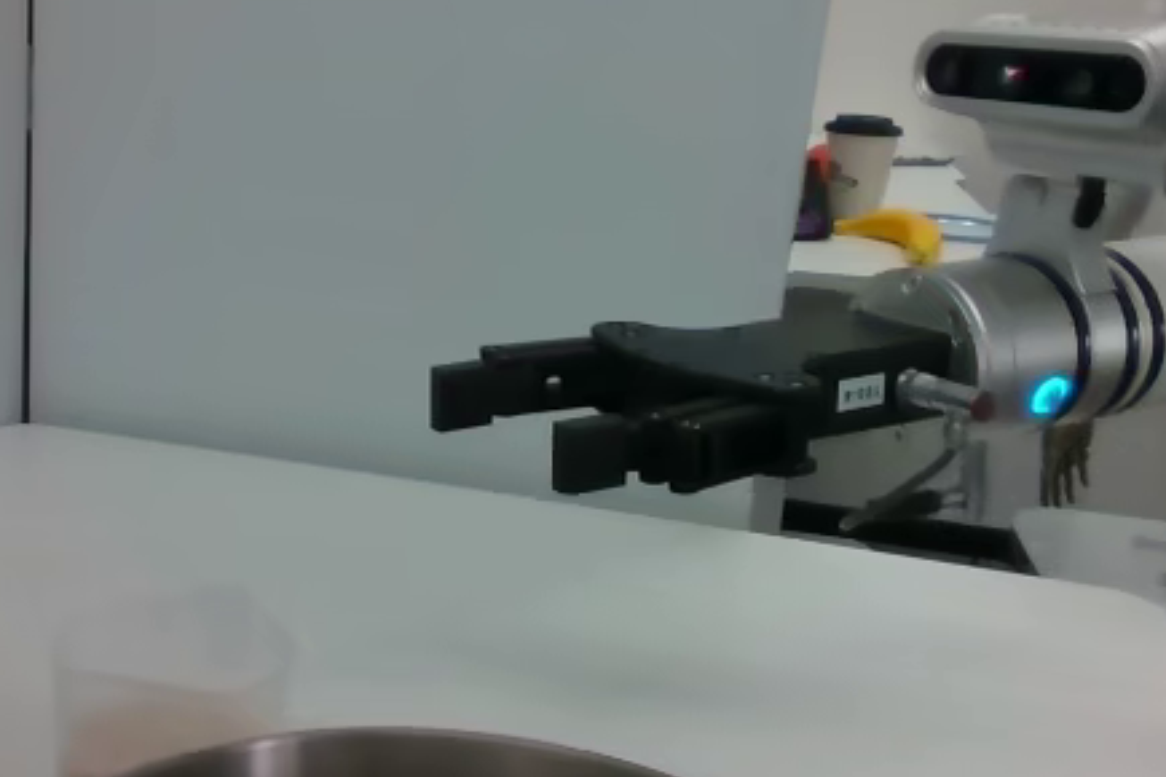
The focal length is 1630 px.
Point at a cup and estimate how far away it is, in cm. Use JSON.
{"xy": [172, 689], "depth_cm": 45.9}
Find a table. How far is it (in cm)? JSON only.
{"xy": [837, 716], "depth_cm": 63.3}
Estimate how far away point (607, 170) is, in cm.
82.2
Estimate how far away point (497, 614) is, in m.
0.70
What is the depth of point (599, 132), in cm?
81.8
